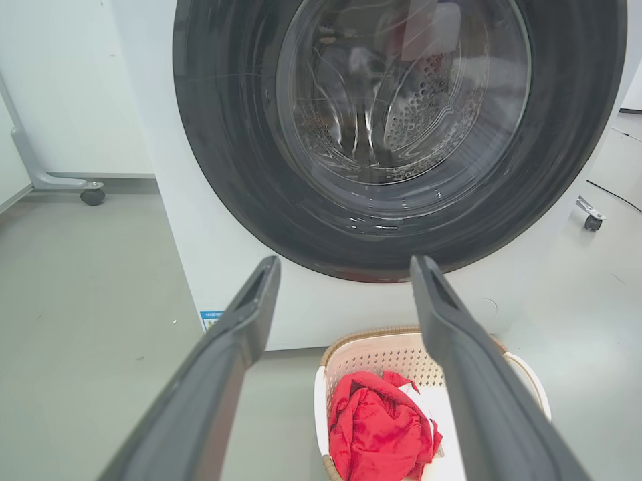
Along the camera's viewing axis, the basket at pixel [377, 354] is 21 in out.
The depth of pixel [361, 349] is 20 in.
From the lens, pixel [406, 346] is about 20 in away.
A string stretched from pixel [314, 210] to the basket at pixel [377, 354] would measure 10 in.
Pixel [398, 351] and pixel [257, 230] differ in depth, and the closer of them is pixel [257, 230].
From where the picture was taken, pixel [573, 120] is about 15 in away.
The 3D distance between pixel [361, 349] and pixel [257, 230] comes to 10 in.
The camera is separated from pixel [332, 457] by 15 in.
